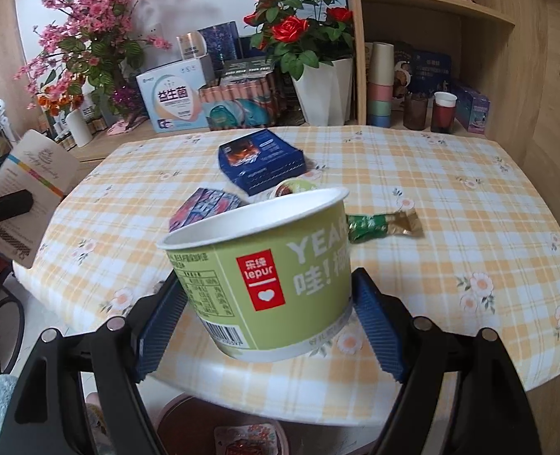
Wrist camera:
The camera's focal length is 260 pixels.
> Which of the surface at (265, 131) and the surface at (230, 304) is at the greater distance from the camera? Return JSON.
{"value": "surface at (265, 131)"}
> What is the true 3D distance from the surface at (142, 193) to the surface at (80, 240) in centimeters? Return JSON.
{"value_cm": 17.2}
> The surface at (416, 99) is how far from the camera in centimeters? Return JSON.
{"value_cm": 55.2}
